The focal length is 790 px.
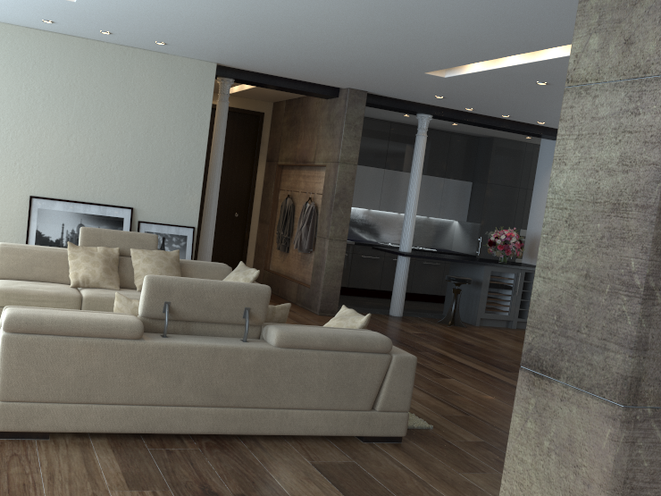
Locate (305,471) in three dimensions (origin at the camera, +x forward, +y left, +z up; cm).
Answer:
(439, 14, -125)

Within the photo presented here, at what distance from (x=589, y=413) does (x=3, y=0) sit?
689 centimetres

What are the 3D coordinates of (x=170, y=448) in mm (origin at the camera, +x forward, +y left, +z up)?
(4441, 914, -1142)

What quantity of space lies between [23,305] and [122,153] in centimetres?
289

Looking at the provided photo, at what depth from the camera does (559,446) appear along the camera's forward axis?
8.79 ft

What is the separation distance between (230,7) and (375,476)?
4.09 m

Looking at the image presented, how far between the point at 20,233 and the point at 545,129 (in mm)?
7581

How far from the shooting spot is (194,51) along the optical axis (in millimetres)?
9005

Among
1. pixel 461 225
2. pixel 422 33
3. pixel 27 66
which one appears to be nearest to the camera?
pixel 422 33

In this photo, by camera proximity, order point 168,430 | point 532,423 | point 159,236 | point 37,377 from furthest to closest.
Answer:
point 159,236 > point 168,430 > point 37,377 > point 532,423

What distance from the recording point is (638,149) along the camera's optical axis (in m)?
2.51

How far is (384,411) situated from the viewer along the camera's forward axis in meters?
5.11

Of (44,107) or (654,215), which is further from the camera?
(44,107)

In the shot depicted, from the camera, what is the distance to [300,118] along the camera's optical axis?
11.8 m

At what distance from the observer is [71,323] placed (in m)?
4.25

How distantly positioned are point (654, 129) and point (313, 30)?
5.09 meters

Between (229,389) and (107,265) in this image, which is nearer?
(229,389)

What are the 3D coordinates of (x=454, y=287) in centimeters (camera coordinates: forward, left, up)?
(1222, -188, -60)

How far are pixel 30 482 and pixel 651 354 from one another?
2.80 meters

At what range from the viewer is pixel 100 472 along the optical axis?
3.93 metres

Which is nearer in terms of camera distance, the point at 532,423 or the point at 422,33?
the point at 532,423

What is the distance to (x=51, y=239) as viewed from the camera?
8964 millimetres

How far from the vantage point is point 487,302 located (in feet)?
38.2
